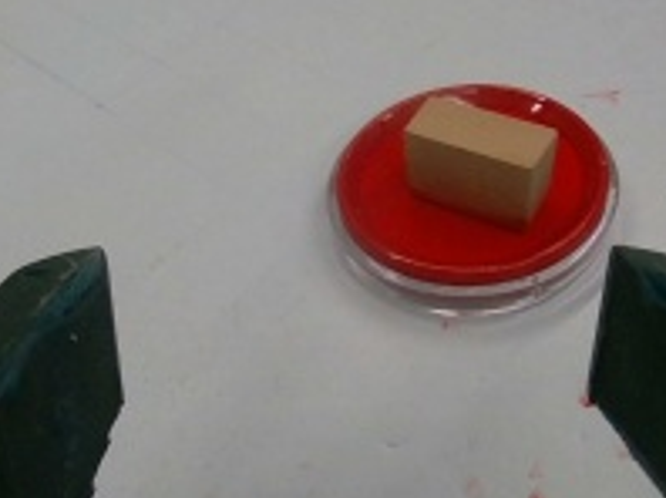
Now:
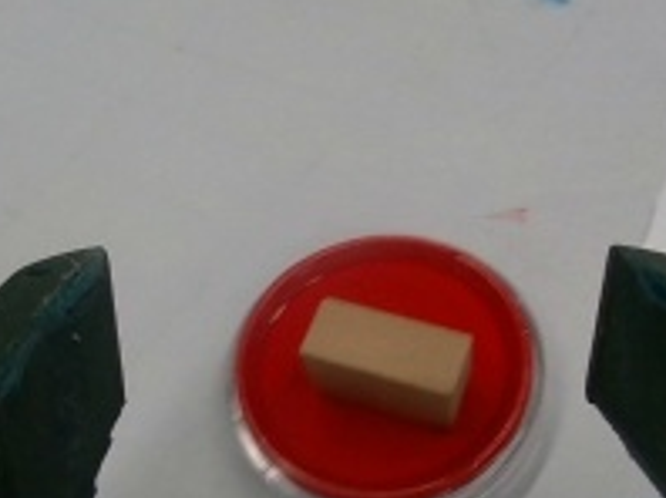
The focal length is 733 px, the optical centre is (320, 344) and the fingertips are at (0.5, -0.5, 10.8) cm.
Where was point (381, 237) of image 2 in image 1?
[485, 84]
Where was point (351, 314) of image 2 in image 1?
[451, 107]
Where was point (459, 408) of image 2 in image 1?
[536, 205]
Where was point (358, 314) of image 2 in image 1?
[457, 108]
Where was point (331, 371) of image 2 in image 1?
[425, 152]
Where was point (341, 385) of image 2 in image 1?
[432, 177]
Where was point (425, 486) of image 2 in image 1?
[494, 268]
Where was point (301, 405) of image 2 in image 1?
[393, 200]
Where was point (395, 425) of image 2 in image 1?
[474, 222]
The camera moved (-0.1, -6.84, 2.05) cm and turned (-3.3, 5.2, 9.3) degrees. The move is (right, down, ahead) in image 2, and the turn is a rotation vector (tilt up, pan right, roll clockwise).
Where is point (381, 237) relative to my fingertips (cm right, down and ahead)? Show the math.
Same point in image 1: (485, 84)
Lens distortion: small
Corrected for the turn = (485, 84) rotated by (3.3, -5.2, -9.3) degrees = (372, 21)
Parallax in y = 21 - 237 = -216 px
Pixels from centre = 21 - 344 = -323 px
Depth = (focal length × move down - pixels from centre × move ahead) / parallax = (733 × (-6.84) - (-323) × 2.05) / (-216) = (-5013.72 - (-662.15)) / (-216) = -4351.57 / (-216) = 20.1 cm
Right of the camera = (x - centre x) × depth / focal length = (381 - 320) × 20.1 / 733 = 1.7 cm
Down from the camera = (y - centre y) × depth / focal length = (237 - 344) × 20.1 / 733 = -2.9 cm
From the fingertips = (right, down, depth) - fingertips = (1.7, -2.9, 20.1) - (0.5, -0.5, 10.8) = (1.2, -2.4, 9.3) cm
Between the fingers? no
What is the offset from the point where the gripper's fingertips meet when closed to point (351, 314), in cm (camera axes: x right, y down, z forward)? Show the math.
Same point in image 1: (451, 107)
Lens distortion: small
Corrected for the turn = (451, 107) rotated by (3.3, -5.2, -9.3) degrees = (342, 49)
Parallax in y = 49 - 314 = -265 px
Pixels from centre = 49 - 344 = -295 px
Depth = (focal length × move down - pixels from centre × move ahead) / parallax = (733 × (-6.84) - (-295) × 2.05) / (-265) = (-5013.72 - (-604.75)) / (-265) = -4408.97 / (-265) = 16.6 cm
Right of the camera = (x - centre x) × depth / focal length = (351 - 320) × 16.6 / 733 = 0.7 cm
Down from the camera = (y - centre y) × depth / focal length = (314 - 344) × 16.6 / 733 = -0.7 cm
From the fingertips = (right, down, depth) - fingertips = (0.7, -0.7, 16.6) - (0.5, -0.5, 10.8) = (0.2, -0.2, 5.8) cm
Between the fingers? no
